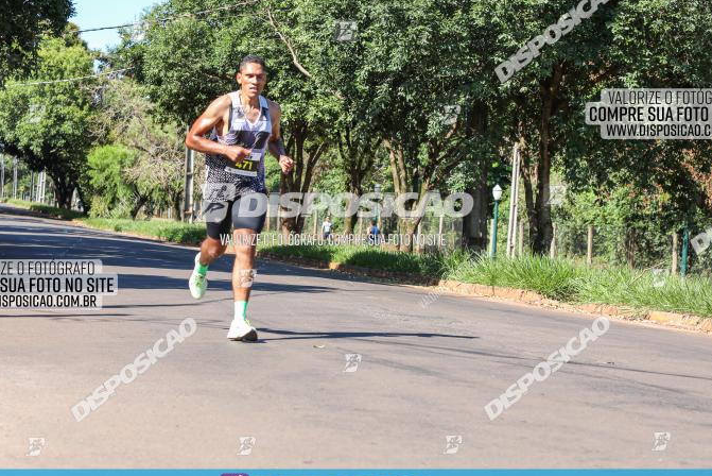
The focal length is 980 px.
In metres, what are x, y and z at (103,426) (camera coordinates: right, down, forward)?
(-1.30, 0.97, 5.07)

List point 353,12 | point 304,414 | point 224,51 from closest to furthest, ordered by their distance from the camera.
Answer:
point 304,414, point 353,12, point 224,51

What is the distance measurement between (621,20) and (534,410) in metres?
16.6

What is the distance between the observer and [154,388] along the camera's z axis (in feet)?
20.1

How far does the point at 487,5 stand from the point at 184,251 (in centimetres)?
1390

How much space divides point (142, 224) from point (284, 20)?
1862cm

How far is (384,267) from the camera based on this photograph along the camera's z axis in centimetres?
2499

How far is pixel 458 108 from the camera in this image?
22204mm

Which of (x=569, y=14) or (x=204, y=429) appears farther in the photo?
(x=569, y=14)

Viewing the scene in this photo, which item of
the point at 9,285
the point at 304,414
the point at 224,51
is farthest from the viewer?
the point at 224,51

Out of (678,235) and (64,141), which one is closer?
(678,235)

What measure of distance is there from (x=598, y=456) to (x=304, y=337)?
14.3 ft

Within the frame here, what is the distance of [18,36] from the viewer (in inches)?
909

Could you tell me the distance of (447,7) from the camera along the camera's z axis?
21.5 metres

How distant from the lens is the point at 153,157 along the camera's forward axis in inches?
2243

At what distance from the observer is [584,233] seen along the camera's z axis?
3643cm

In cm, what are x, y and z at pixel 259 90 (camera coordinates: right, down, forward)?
(-82, -125, 832)

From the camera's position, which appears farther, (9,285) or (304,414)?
(9,285)

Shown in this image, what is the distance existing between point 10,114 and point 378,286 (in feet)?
196

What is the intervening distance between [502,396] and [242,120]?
10.9 feet

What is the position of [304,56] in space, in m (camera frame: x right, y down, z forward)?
(-1.69, -5.87, 31.78)

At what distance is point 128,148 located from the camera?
5972 centimetres

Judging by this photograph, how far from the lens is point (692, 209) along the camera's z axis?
25.2 m
